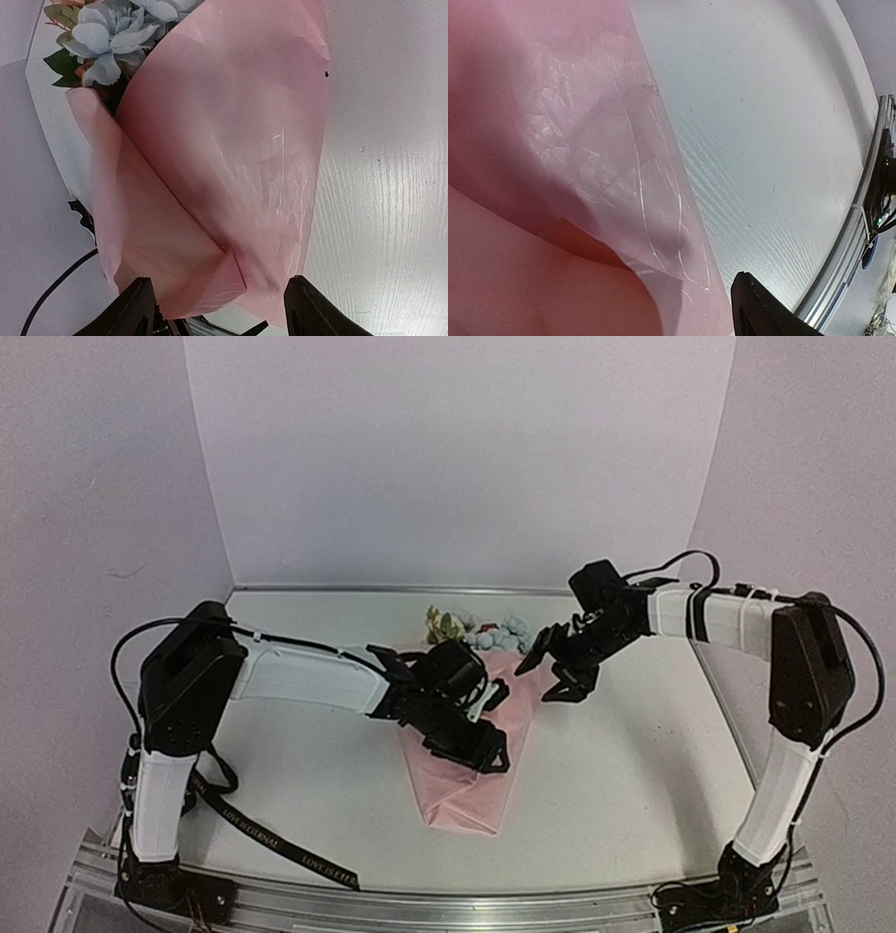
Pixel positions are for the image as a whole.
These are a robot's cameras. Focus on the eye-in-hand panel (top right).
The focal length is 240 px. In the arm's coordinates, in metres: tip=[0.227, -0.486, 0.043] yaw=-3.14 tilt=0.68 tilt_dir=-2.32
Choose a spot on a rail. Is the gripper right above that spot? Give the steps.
Rail: pixel (847, 259)
Spot straight below the gripper: (636, 259)
Gap right in the picture: about 0.280 m
Gap up in the picture: about -0.071 m
Picture right, in the arm's axes = (cos(yaw), sin(yaw)) = (cos(-3.14), sin(-3.14)) = (-1.000, -0.002)
Picture up, in the arm's axes = (-sin(yaw), cos(yaw)) = (0.002, -1.000)
Move = gap right * picture right + gap up * picture up = 0.280 * (-1.000, -0.002) + (-0.071) * (0.002, -1.000) = (-0.280, 0.070) m
Target = tip + move = (0.227, -0.486) + (-0.280, 0.070) = (-0.053, -0.416) m
Length of the move = sqrt((-0.280)^2 + 0.070^2) = 0.289 m
Lined up (within 0.02 m)? 0.289 >= 0.02, so no
